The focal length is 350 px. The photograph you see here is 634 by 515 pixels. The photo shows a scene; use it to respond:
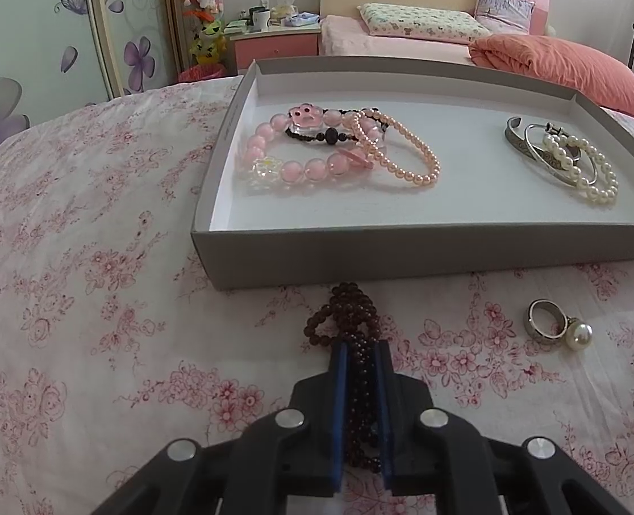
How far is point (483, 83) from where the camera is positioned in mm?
267

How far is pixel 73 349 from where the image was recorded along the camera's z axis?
129 mm

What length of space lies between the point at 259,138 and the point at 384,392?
0.172m

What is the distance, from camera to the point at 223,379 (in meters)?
0.123

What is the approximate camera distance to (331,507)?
91mm

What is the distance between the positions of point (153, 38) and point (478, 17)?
5.963ft

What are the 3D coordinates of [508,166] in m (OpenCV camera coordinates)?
(0.129, -0.064, 0.207)

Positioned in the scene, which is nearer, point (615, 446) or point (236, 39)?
point (615, 446)

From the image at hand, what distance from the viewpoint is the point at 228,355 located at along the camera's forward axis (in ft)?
0.424

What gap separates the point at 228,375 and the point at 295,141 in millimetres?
157

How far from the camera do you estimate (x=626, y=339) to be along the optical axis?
11.9 cm

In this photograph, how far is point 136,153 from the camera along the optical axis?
23.2 centimetres

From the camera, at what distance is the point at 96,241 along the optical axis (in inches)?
6.84

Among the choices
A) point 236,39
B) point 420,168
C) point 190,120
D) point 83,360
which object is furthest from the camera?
point 236,39

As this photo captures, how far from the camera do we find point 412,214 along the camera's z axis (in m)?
0.175

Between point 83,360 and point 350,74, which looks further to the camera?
point 350,74

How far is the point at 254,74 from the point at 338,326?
0.728 feet

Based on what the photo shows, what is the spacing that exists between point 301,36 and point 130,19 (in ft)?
2.856

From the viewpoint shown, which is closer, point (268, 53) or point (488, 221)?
point (488, 221)

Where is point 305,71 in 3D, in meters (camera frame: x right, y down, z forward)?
(-0.013, -0.156, 0.264)

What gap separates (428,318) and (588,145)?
0.218 m

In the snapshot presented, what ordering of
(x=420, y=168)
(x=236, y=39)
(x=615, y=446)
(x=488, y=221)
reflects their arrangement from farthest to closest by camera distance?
(x=236, y=39), (x=420, y=168), (x=488, y=221), (x=615, y=446)

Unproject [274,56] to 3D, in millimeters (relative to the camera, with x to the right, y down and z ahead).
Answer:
(-252, -1053, 1612)
